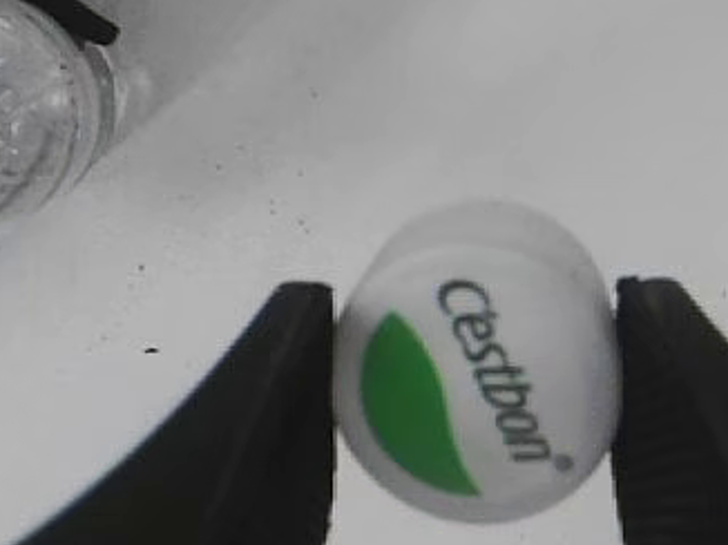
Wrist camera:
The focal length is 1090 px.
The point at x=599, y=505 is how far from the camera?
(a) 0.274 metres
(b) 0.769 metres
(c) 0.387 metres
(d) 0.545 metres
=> (c) 0.387 metres
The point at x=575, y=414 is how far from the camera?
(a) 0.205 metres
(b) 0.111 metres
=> (b) 0.111 metres
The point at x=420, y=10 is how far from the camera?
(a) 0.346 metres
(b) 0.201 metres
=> (a) 0.346 metres
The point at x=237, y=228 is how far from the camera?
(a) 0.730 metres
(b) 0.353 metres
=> (b) 0.353 metres
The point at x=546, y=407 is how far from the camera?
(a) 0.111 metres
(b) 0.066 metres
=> (a) 0.111 metres
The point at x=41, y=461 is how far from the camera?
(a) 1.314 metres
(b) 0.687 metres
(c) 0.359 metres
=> (c) 0.359 metres
